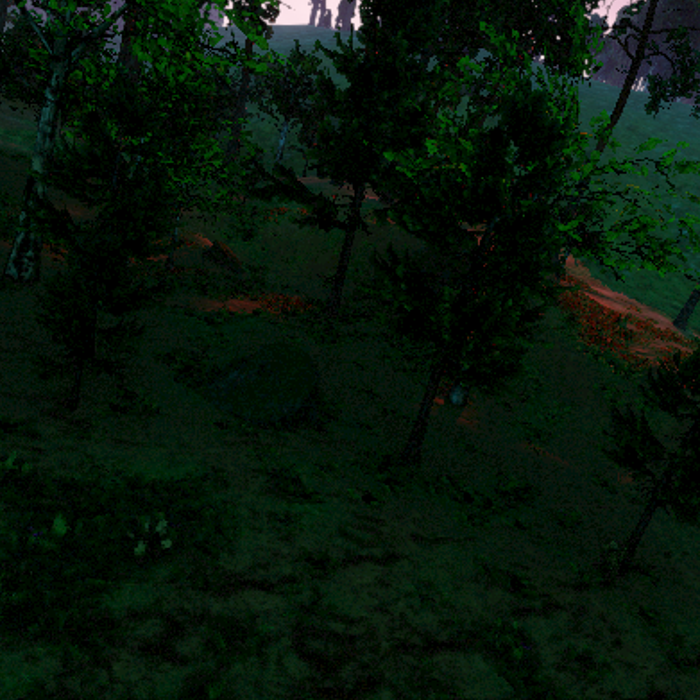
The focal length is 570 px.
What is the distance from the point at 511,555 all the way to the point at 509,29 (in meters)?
41.2

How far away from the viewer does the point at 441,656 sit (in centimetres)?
783

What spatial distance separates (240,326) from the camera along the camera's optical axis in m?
18.6

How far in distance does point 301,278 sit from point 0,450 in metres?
22.9

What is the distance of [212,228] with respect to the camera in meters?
33.8

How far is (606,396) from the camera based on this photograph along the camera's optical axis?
20.5 meters

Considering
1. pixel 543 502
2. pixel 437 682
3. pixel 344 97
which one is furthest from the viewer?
pixel 344 97

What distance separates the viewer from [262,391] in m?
14.5

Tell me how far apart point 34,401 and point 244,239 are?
22899 mm

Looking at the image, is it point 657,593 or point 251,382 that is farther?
point 251,382

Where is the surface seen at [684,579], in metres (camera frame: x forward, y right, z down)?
(12.05, 7.81, 5.36)

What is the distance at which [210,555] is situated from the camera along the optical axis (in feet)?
29.0

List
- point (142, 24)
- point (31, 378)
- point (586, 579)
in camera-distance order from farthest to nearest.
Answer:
point (142, 24) → point (31, 378) → point (586, 579)

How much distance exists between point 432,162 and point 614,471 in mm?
11781

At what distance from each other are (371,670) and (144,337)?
1221 cm

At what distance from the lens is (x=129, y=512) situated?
9.37 m

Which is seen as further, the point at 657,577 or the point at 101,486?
the point at 657,577

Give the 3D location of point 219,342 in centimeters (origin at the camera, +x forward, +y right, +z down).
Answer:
(1774, -374, -12)

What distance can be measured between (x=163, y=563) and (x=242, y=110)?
160 feet

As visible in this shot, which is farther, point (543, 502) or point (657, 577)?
point (543, 502)

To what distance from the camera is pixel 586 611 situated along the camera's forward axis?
31.9 feet

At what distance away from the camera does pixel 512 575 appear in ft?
33.4

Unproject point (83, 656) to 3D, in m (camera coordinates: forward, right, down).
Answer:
(6.67, -2.97, 3.48)
